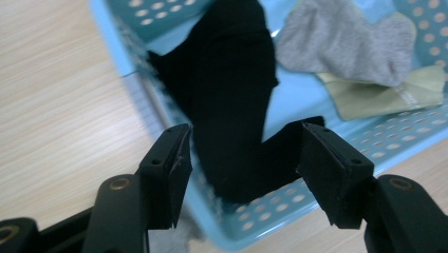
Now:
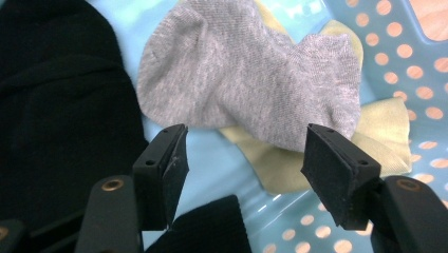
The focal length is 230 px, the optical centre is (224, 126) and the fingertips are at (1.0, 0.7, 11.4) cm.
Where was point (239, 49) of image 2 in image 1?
[338, 25]
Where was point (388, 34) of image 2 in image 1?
[435, 20]
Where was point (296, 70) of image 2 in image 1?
[373, 37]
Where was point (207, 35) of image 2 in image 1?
[319, 16]
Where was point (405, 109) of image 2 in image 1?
[442, 72]
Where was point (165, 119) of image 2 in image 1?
[288, 64]
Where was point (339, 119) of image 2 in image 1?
[396, 68]
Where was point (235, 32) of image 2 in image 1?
[336, 15]
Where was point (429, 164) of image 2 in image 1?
out of view
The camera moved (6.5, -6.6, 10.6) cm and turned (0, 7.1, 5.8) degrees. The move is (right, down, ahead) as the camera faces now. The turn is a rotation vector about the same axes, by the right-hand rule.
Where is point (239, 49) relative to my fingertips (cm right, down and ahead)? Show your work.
In image 1: (338, 25)
Lens distortion: small
With the camera's turn undone = (338, 25) rotated by (0, -7.1, -5.8) degrees = (294, 21)
Shift in x = 294 − 239 = 55 px
Pixels from centre = 294 − 224 = 70 px
Depth = (focal length × move right − pixels from centre × move ahead) / shift = (230 × 6.5 − 70 × 10.6) / 55 = (1495 − 742) / 55 = 753 / 55 = 13.7 cm
Right of the camera = (x − centre x) × depth / focal length = (239 − 224) × 13.7 / 230 = 0.9 cm
Down from the camera = (y − centre y) × depth / focal length = (49 − 126) × 13.7 / 230 = -4.6 cm
From the fingertips = (right, down, depth) − fingertips = (0.9, -4.6, 13.7) − (1.0, 0.7, 11.4) = (-0.1, -5.3, 2.3) cm
Would closing now pinch that exact spot? no
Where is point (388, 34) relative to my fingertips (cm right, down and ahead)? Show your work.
In image 1: (435, 20)
Lens distortion: small
With the camera's turn undone = (435, 20) rotated by (0, -7.1, -5.8) degrees = (377, 12)
Shift in y = 12 − 34 = -22 px
Pixels from centre = 12 − 126 = -114 px
Depth = (focal length × move down − pixels from centre × move ahead) / shift = (230 × (-6.6) − (-114) × 10.6) / (-22) = (-1518 − (-1208.4)) / (-22) = -309.6 / (-22) = 14.1 cm
Right of the camera ≈ 10.2 cm
Down from the camera ≈ -5.8 cm
From the fingertips = (right, down, depth) − fingertips = (10.2, -5.8, 14.1) − (1.0, 0.7, 11.4) = (9.2, -6.5, 2.7) cm
Would closing now pinch that exact spot? no
